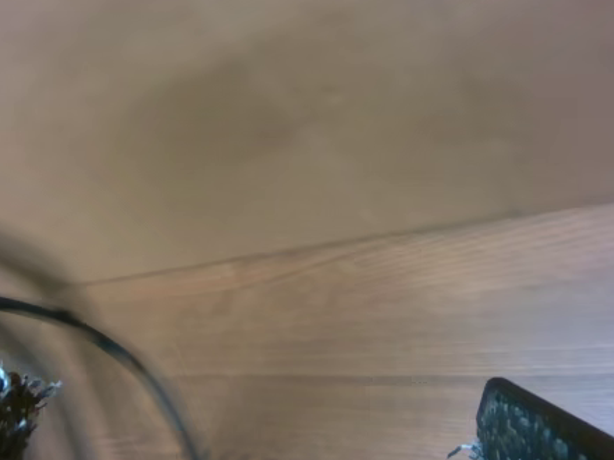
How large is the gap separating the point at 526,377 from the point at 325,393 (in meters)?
0.197

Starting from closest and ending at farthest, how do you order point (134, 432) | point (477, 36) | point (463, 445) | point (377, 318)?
point (477, 36) → point (463, 445) → point (377, 318) → point (134, 432)

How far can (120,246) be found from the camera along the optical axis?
67.5cm

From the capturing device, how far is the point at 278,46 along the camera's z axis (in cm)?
33.3

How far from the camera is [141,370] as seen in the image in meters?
0.661

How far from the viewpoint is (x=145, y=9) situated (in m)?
0.312

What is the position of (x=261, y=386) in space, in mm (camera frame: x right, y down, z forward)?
(-55, 190, 542)

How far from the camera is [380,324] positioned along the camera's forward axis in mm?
504

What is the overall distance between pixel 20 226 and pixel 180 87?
0.455m

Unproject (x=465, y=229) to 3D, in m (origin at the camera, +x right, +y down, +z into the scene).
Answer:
(0.169, -0.001, 0.507)

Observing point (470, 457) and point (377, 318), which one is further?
point (377, 318)

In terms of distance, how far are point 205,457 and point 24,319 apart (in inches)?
21.84

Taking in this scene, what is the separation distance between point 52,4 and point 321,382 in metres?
0.436

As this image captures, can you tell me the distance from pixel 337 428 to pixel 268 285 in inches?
8.23

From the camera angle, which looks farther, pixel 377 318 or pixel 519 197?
pixel 377 318

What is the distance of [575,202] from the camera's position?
458 mm

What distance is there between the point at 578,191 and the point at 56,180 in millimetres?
565

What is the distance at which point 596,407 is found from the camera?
1.244 ft

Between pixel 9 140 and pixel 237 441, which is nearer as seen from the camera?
pixel 9 140

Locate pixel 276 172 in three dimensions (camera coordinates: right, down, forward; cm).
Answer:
(-3.2, -6.0, 46.8)

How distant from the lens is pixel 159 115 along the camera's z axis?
1.336 feet

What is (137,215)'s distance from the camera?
1.909ft

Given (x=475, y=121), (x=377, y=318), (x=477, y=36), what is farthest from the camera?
(x=377, y=318)
